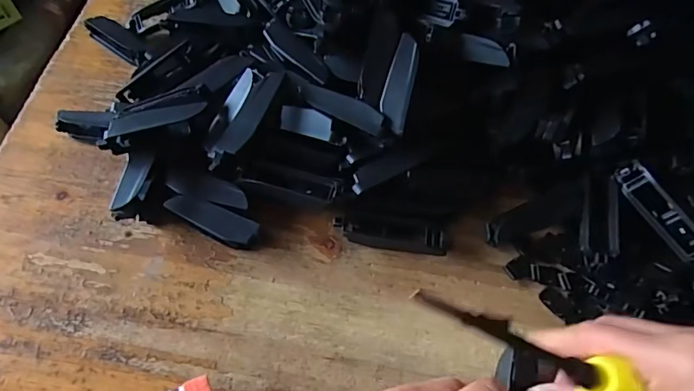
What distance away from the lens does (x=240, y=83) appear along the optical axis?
316 mm

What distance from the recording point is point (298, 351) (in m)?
0.28

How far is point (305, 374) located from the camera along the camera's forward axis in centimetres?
27.5

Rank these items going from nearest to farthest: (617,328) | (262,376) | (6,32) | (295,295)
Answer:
(617,328) → (262,376) → (295,295) → (6,32)

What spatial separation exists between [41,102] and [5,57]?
87.6cm

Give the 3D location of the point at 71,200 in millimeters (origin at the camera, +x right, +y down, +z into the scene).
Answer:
(-198, 4, 312)

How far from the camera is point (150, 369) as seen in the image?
0.863 feet

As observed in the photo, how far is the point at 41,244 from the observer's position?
0.29 metres

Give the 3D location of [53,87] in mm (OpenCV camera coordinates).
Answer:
(-242, -89, 357)

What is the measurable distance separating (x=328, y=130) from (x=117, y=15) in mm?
250

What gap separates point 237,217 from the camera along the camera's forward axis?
299mm

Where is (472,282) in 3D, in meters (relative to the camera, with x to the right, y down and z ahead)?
(0.081, 0.057, 0.318)

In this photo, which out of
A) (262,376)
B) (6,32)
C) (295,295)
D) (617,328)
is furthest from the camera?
(6,32)

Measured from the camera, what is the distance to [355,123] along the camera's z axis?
306 mm

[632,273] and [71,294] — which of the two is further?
[632,273]

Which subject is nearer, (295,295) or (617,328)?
(617,328)

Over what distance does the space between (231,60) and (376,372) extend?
230 millimetres

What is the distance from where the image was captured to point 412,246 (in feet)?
1.03

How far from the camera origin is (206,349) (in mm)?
274

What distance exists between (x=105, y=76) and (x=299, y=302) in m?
0.25

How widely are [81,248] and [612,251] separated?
345 millimetres

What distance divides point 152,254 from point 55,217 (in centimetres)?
7.8

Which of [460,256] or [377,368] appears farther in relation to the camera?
[460,256]
